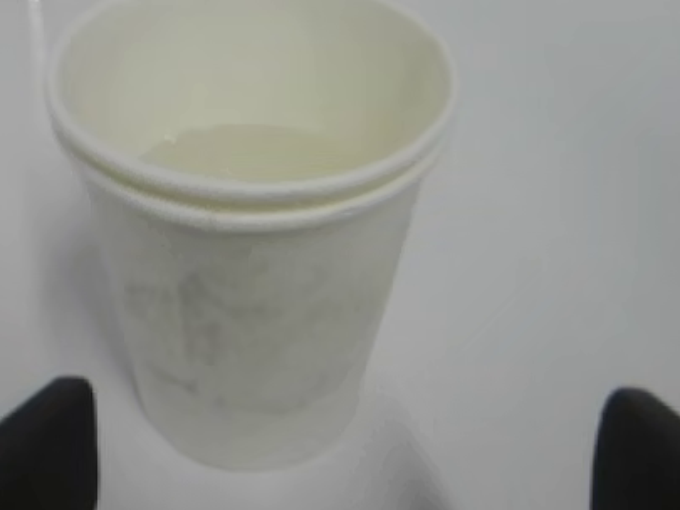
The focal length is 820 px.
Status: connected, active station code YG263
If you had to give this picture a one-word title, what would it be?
Cup
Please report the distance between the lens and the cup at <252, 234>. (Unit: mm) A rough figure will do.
It's 117 mm away.
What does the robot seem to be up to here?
Possibly reaching for a paper cup
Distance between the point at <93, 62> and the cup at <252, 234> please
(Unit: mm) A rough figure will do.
Roughly 54 mm in a straight line.
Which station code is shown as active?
The active station code is YG263.
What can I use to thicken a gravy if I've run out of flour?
Cornstarch mixed with cold water
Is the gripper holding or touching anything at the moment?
Nothing that I can see
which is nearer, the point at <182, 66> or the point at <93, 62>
That's the point at <93, 62>.
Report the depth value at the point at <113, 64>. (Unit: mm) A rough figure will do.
Maybe 154 mm.
